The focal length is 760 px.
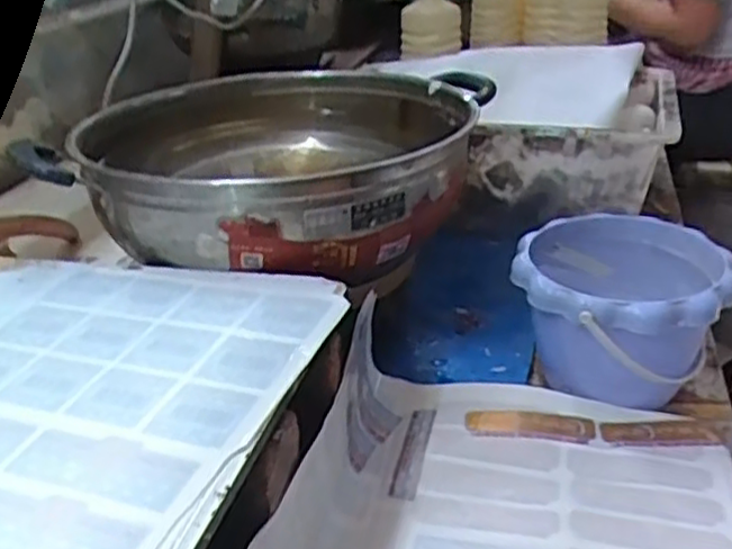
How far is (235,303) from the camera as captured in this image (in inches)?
19.13

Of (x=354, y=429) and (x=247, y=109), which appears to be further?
(x=247, y=109)

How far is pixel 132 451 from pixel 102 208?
9.32 inches

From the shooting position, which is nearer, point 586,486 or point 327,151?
point 586,486

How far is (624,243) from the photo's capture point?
2.042ft

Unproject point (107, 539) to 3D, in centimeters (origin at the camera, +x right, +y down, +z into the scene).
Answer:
(-11.0, 11.3, 32.4)

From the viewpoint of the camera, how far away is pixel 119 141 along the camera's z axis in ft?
2.36

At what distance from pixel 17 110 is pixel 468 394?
805mm

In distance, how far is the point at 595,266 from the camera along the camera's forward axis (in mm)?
603

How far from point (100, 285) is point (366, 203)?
0.630 ft

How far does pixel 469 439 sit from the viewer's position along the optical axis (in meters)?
0.54

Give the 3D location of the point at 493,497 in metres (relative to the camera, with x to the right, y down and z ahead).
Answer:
(0.084, 0.148, 0.507)

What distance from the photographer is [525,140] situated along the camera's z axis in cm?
74.3

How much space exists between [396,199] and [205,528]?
0.864 feet

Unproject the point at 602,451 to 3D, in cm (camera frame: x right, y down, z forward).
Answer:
(16.5, 12.4, 53.5)

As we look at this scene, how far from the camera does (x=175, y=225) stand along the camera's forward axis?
51.3 cm

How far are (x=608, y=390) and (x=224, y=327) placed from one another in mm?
291

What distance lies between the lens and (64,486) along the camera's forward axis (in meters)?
0.35

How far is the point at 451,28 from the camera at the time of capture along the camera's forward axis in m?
1.16

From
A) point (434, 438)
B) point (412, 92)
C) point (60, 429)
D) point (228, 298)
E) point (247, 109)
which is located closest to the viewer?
point (60, 429)

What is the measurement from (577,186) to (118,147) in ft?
1.48

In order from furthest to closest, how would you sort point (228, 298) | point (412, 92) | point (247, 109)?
point (247, 109) → point (412, 92) → point (228, 298)

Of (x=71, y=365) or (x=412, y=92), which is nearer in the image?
(x=71, y=365)
